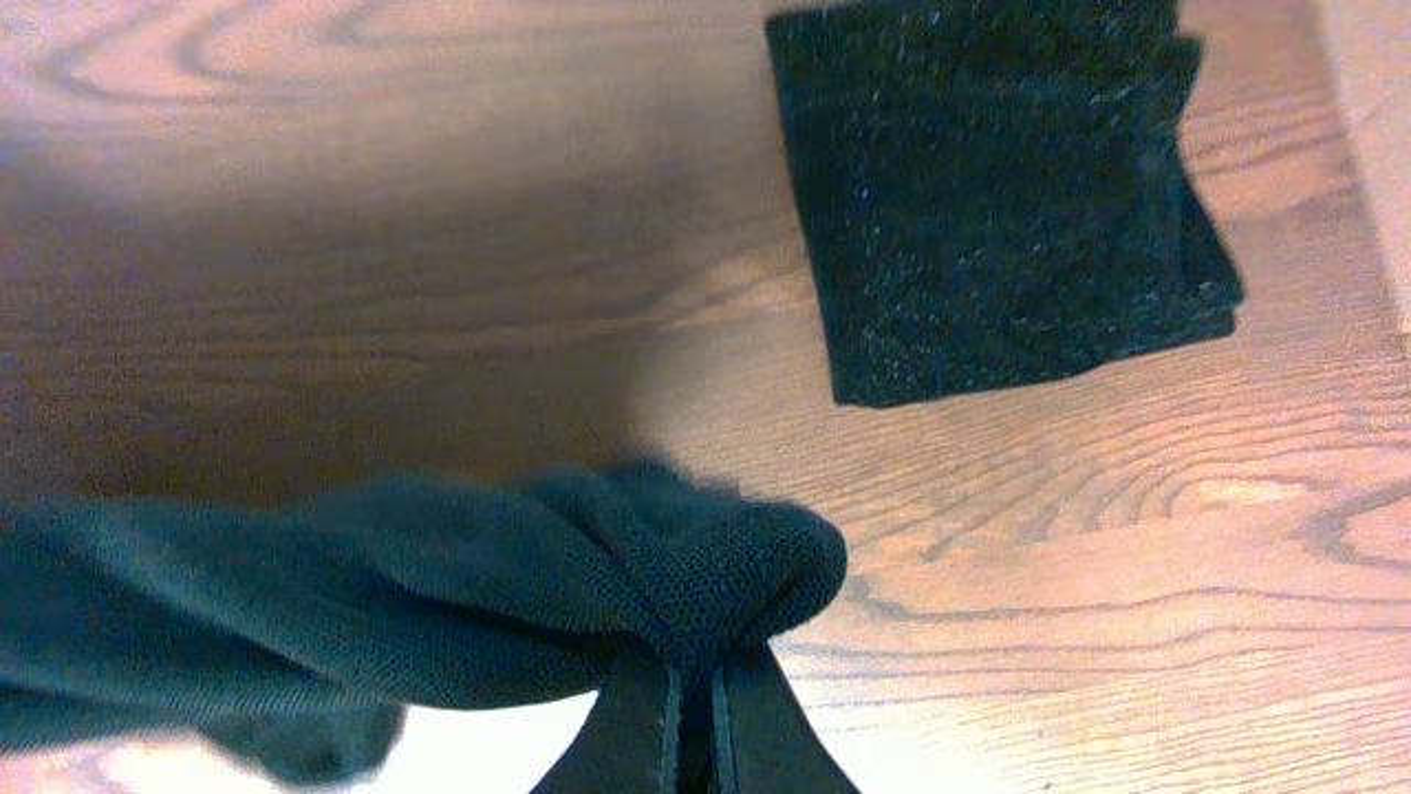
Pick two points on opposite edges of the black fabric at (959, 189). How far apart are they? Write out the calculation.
Real size ≈ 23.0 cm
Endpoints: (802, 215), (1178, 153)
Apparent size = sqrt((1178 - 802)^2 + (215 - 153)^2) = 381 px
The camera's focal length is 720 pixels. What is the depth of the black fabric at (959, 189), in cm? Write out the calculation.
Depth = focal length * real size / apparent size = 720 * 23.0 / 381 = 43.5 cm
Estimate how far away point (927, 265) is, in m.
0.423
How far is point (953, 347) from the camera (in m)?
0.428
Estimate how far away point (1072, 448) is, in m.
0.475
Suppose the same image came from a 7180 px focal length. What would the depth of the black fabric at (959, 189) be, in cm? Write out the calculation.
Depth = focal length * real size / apparent size = 7180 * 23.0 / 381 = 433.4 cm
